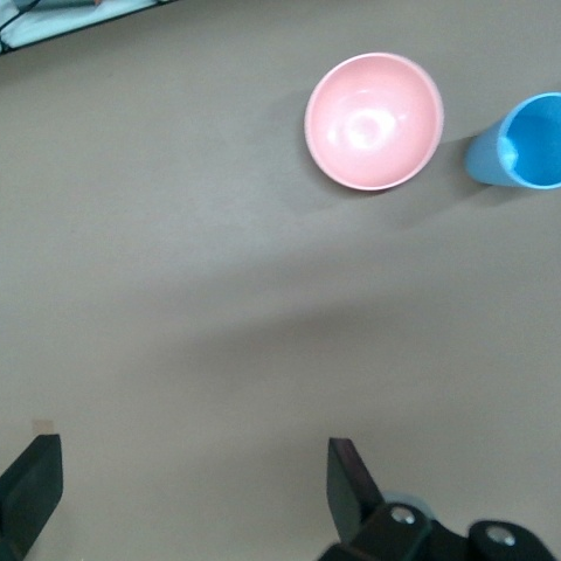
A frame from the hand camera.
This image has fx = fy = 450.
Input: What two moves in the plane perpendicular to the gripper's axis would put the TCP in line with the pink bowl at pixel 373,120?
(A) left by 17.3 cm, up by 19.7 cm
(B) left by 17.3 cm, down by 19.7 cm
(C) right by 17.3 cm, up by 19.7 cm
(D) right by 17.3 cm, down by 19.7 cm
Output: C
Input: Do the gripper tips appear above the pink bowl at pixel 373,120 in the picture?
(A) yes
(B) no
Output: B
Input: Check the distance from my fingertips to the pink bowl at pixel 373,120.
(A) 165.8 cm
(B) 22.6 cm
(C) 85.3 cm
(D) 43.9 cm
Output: D
